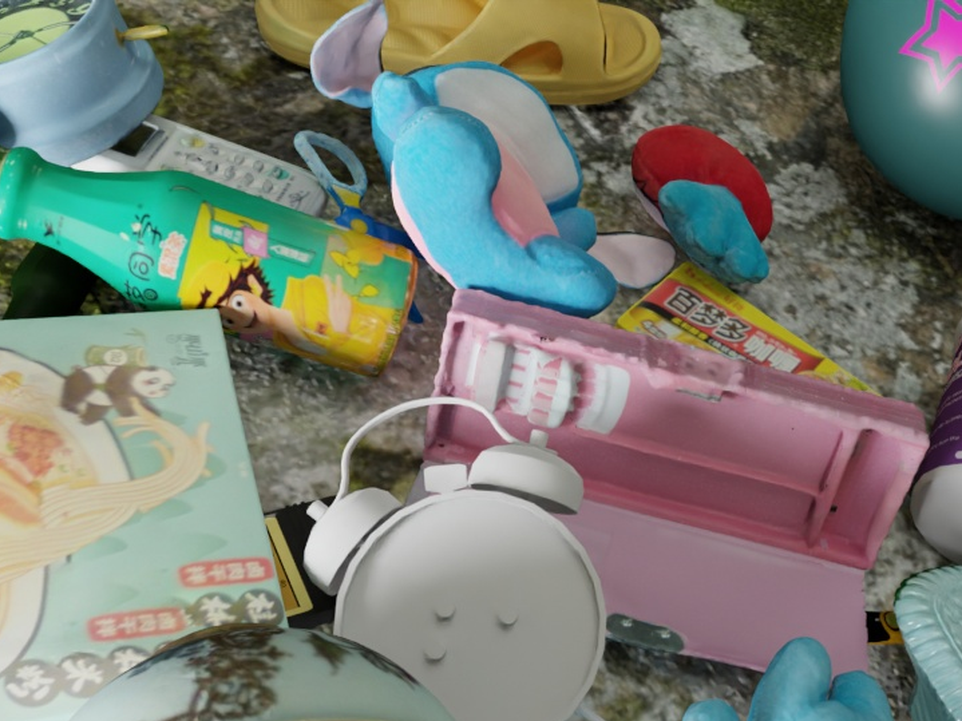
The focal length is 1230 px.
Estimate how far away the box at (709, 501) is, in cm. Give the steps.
Edges: (432, 389), (898, 511)
True size across the line of sight ≈ 22.0 cm
Apparent size = √((898 − 432)² + (511 − 389)²) = 482 px
Depth = focal length × true size ÷ apparent size = 1230 × 22.0 ÷ 482 = 56.1 cm
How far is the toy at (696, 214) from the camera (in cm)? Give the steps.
Edges: (645, 133), (767, 277)
True size across the line of sight ≈ 11.1 cm
Apparent size = √((767 − 645)² + (277 − 133)²) = 189 px
Depth = focal length × true size ÷ apparent size = 1230 × 11.1 ÷ 189 = 72.2 cm
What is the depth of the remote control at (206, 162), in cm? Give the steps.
Edges: (78, 162), (325, 211)
True size across the line of sight ≈ 13.5 cm
Apparent size = √((325 − 78)² + (211 − 162)²) = 252 px
Depth = focal length × true size ÷ apparent size = 1230 × 13.5 ÷ 252 = 65.9 cm
